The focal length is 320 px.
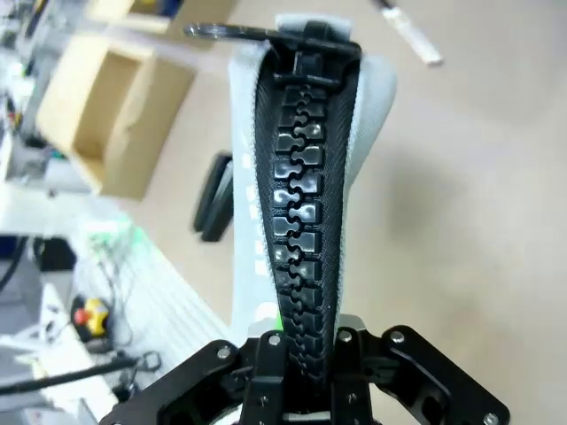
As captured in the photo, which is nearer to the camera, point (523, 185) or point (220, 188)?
point (523, 185)

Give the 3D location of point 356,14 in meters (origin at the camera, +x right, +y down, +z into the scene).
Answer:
(0.088, -0.247, 0.330)

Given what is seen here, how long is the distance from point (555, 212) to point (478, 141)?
10.2 cm

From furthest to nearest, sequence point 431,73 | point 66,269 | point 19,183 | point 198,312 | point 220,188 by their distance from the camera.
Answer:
1. point 66,269
2. point 19,183
3. point 198,312
4. point 220,188
5. point 431,73

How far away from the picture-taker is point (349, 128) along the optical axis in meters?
0.09

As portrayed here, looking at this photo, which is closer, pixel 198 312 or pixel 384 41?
pixel 384 41

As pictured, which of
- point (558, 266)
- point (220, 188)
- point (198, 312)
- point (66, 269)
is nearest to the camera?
point (558, 266)

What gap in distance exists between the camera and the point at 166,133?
48.6cm

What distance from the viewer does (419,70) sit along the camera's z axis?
294mm

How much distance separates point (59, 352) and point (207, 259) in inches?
32.36

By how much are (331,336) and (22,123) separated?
7.489 feet

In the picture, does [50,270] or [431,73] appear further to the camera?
[50,270]

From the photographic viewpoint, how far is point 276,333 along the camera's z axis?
107mm

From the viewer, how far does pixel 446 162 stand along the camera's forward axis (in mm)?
282

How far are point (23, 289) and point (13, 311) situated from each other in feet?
0.93

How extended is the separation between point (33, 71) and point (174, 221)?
6.981 ft

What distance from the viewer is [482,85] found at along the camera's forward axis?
260mm

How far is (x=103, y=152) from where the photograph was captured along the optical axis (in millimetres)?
583

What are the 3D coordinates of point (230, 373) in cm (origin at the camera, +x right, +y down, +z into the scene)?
(-1.7, 5.1, 9.7)

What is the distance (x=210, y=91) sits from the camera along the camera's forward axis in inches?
17.47

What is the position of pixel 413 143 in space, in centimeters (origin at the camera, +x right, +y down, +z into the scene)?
(12.9, -7.5, 29.9)

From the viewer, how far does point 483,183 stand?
263 millimetres

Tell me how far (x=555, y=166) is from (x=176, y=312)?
0.71 metres
